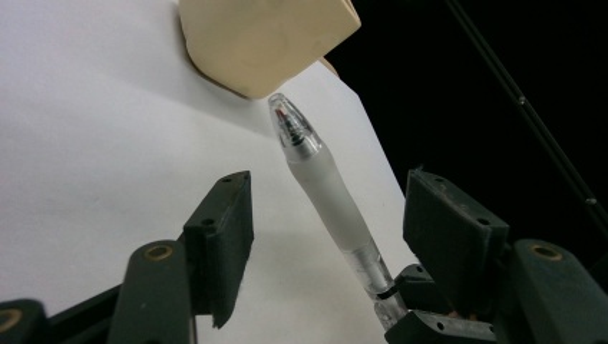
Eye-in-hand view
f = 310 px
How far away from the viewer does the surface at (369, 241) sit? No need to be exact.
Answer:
about 10cm
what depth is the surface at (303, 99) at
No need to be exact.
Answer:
about 40cm
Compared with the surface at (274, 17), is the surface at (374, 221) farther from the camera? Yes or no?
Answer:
yes
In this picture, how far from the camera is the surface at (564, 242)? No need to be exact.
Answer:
about 99cm
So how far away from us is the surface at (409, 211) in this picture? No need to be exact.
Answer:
about 10cm
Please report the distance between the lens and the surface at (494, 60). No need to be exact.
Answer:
about 116cm
